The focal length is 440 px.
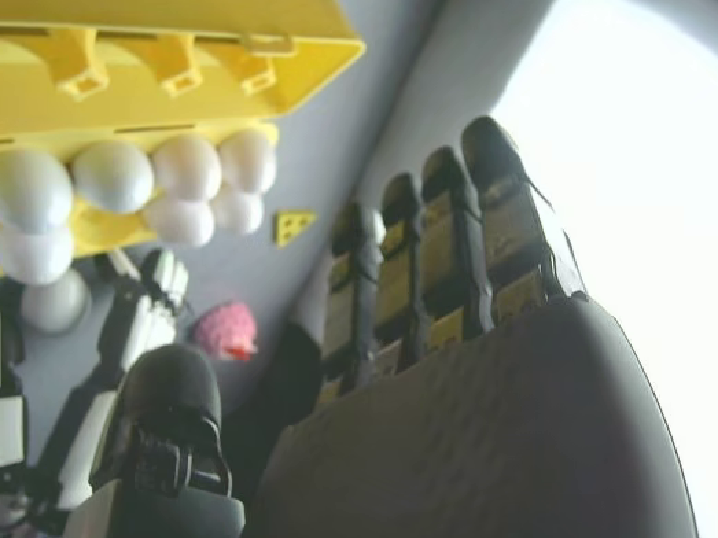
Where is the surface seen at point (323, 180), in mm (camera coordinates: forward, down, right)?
(429, -85, -34)

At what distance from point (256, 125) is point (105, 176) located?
0.10m

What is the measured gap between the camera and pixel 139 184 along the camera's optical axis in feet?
0.75

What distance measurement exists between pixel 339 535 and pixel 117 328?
0.902 ft

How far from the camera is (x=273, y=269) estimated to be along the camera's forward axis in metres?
0.50

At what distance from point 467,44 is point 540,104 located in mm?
76

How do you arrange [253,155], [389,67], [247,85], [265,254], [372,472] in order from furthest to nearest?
1. [265,254]
2. [389,67]
3. [253,155]
4. [247,85]
5. [372,472]

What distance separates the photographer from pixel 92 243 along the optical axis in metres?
0.27

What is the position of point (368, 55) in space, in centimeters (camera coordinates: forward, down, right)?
(34.0, -16.0, 0.7)

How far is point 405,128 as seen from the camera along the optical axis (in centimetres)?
40.7

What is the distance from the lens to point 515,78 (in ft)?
1.03

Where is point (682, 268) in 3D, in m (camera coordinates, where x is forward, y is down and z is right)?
(0.287, 0.000, 0.210)

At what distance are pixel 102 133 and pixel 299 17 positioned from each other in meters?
0.11

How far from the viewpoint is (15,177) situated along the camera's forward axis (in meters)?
0.20

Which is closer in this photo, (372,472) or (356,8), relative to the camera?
(372,472)

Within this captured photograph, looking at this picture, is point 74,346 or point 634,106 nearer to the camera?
point 634,106

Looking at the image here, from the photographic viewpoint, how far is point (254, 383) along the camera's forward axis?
0.74 m

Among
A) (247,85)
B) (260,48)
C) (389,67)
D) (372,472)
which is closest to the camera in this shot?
(372,472)

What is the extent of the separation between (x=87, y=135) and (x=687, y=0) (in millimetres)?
309

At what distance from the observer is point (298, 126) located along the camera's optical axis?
13.69 inches

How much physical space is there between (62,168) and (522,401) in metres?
0.23

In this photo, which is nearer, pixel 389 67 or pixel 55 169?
pixel 55 169

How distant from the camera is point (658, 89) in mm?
253
